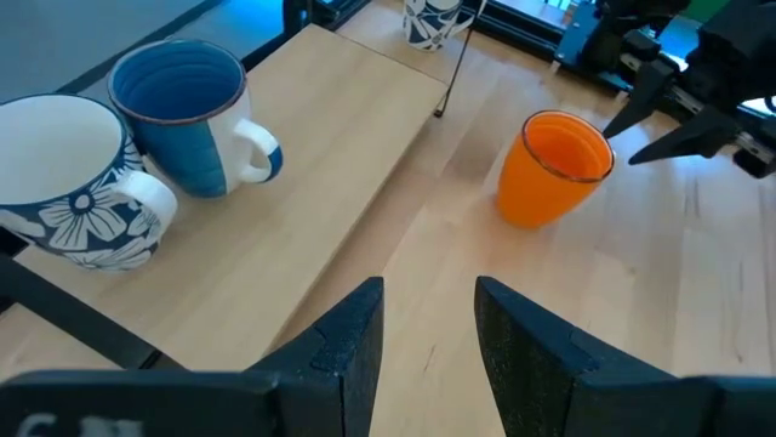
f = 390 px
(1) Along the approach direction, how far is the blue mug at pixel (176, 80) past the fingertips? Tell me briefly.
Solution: It's 219 millimeters.
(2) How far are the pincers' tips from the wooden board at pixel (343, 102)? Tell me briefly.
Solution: Roughly 356 millimeters.
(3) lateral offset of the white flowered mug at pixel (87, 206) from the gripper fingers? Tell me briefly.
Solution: Maybe 181 millimeters to the left.
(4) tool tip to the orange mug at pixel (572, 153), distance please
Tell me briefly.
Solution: Around 334 millimeters, I'd say.
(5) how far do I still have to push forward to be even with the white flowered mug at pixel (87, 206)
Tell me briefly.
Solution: About 111 millimeters, forward only.
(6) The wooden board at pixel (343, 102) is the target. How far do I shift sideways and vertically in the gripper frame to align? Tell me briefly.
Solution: Shift 63 millimeters to the left and 32 millimeters up.
